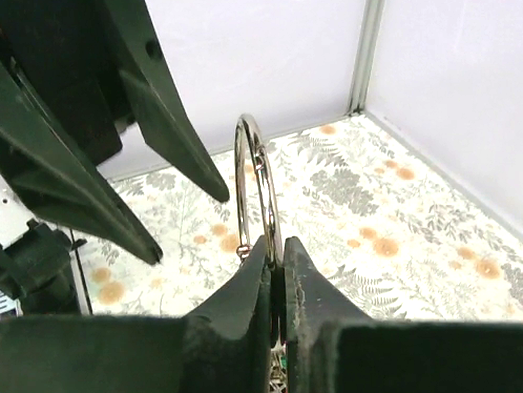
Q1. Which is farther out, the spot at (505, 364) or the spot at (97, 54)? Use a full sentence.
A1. Of the spot at (505, 364) and the spot at (97, 54), the camera is farther from the spot at (97, 54).

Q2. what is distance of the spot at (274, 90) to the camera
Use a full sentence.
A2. The z-distance from the camera to the spot at (274, 90) is 94.2 cm.

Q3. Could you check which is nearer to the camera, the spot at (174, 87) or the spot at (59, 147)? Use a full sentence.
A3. Of the spot at (174, 87) and the spot at (59, 147), the shallower in depth is the spot at (59, 147).

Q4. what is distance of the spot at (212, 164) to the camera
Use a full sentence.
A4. The spot at (212, 164) sits 20.7 cm from the camera.

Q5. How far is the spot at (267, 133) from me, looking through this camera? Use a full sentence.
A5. Seen from the camera, the spot at (267, 133) lies at a depth of 99.7 cm.

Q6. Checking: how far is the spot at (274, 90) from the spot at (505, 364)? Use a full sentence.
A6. Taking depth into account, the spot at (274, 90) and the spot at (505, 364) are 94.7 cm apart.

